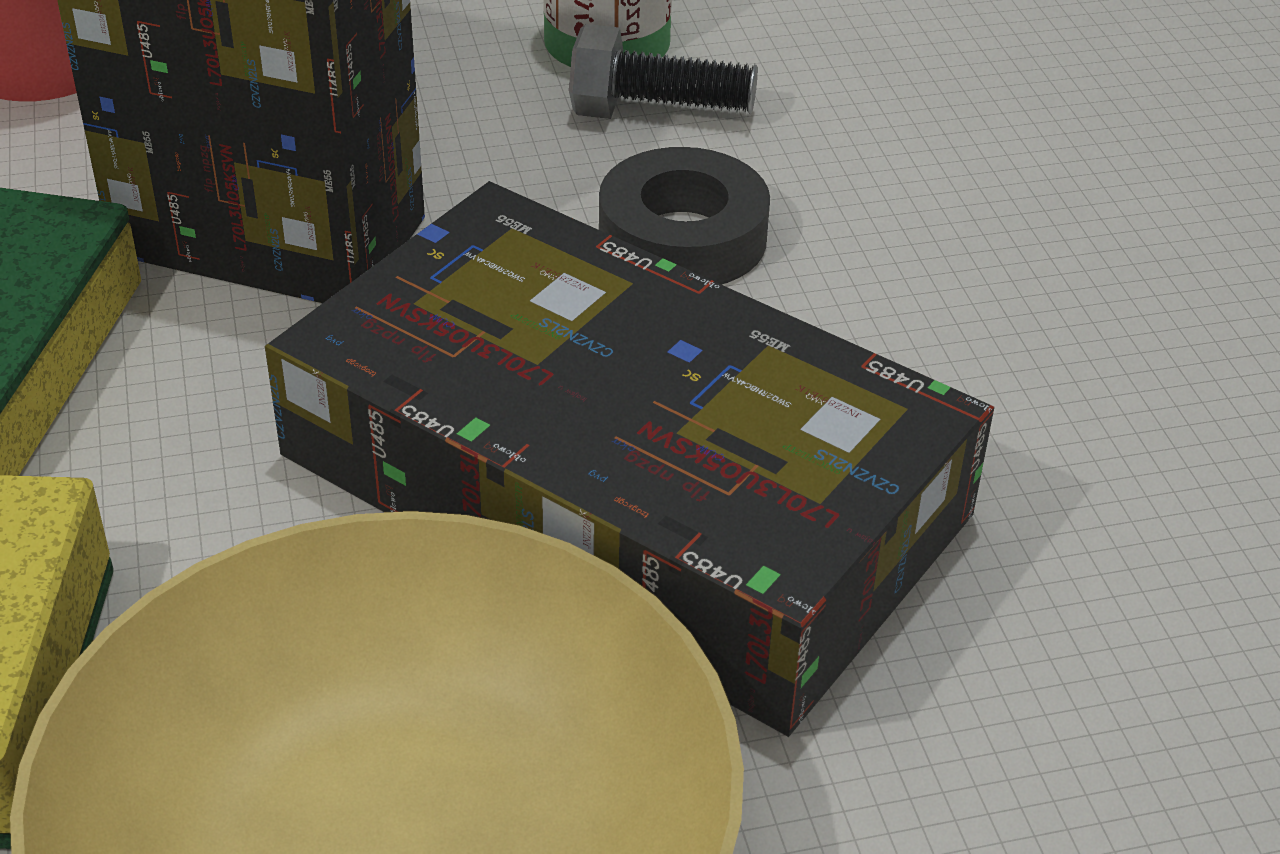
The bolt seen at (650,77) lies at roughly 74.8 cm from the camera.
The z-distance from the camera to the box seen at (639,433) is 55.3 cm.
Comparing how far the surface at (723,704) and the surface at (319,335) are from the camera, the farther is the surface at (319,335).
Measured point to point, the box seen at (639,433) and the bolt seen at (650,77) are 24.0 cm apart.
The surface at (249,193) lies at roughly 64.5 cm from the camera.
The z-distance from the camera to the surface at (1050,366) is 65.2 cm.
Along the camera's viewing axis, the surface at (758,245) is 68.5 cm out.
